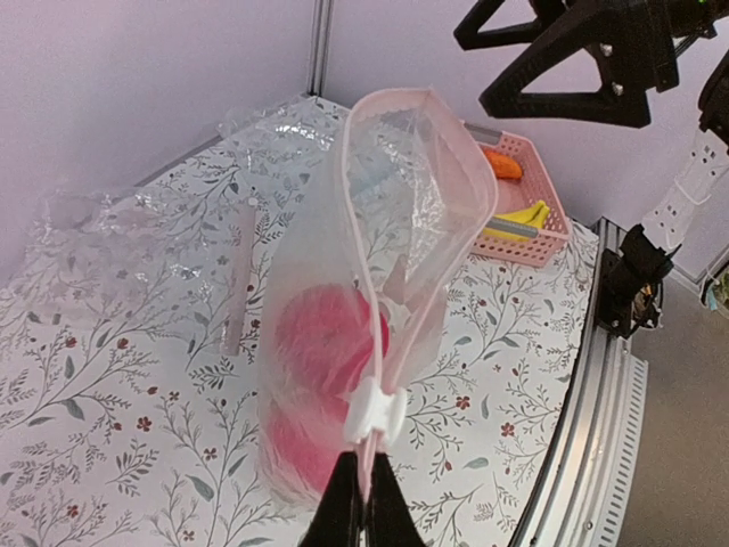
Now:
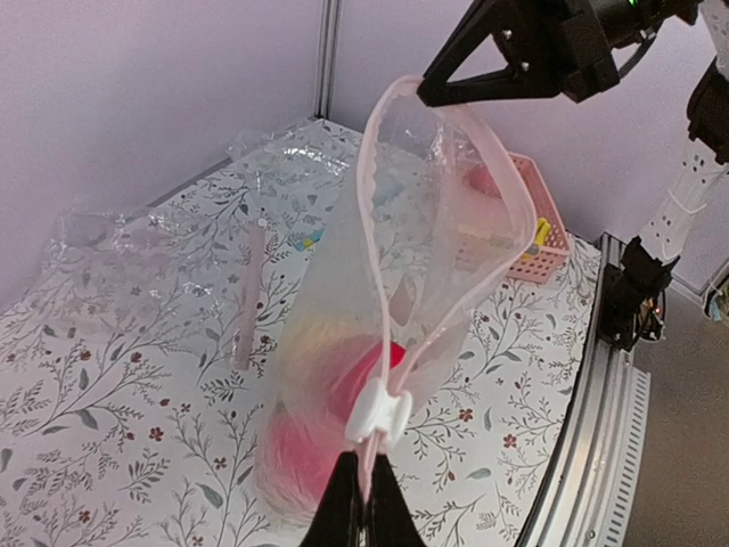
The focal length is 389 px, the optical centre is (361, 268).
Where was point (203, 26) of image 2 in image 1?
[193, 0]
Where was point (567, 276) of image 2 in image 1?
[565, 260]
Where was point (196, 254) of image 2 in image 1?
[184, 235]
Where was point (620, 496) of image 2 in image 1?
[617, 486]
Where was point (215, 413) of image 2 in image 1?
[205, 401]
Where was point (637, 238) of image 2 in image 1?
[639, 226]
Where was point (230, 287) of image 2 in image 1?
[220, 269]
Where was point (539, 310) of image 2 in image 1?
[537, 295]
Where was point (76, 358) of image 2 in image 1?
[62, 345]
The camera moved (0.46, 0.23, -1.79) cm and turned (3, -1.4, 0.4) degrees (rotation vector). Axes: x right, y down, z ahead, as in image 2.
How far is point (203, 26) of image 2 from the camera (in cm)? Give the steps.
Same point in image 1: (193, 0)
Lens distortion: too large to triangulate
Depth: about 52.6 cm
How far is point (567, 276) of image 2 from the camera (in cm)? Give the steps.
Same point in image 1: (565, 260)
Lens distortion: too large to triangulate
Depth: about 61.0 cm
